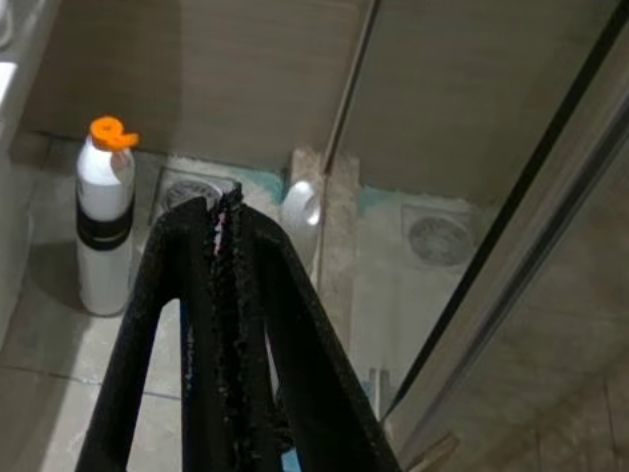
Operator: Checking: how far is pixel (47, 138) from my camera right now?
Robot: 1085 millimetres
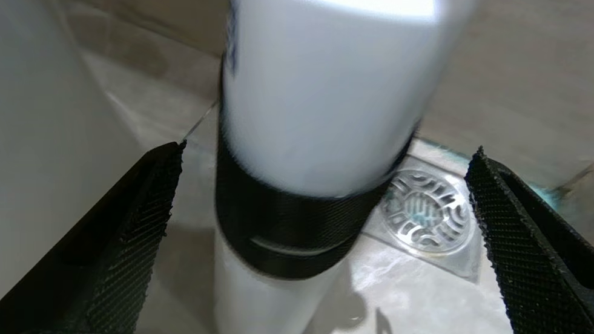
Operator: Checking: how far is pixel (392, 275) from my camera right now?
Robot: 301 millimetres
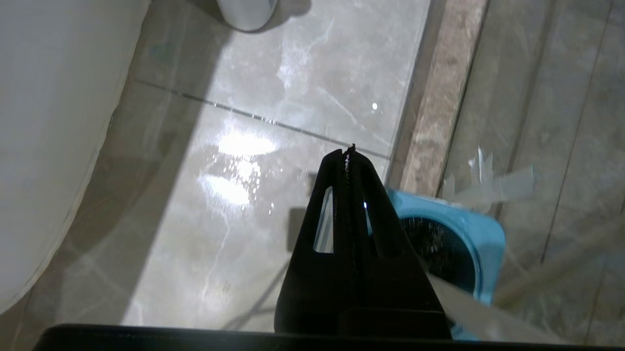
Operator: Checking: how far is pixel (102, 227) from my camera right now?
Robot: 299 millimetres
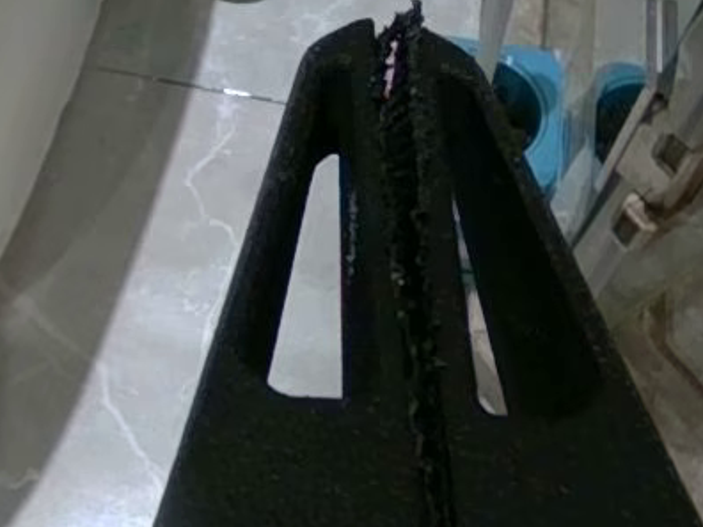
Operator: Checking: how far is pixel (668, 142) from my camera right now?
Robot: 466 millimetres
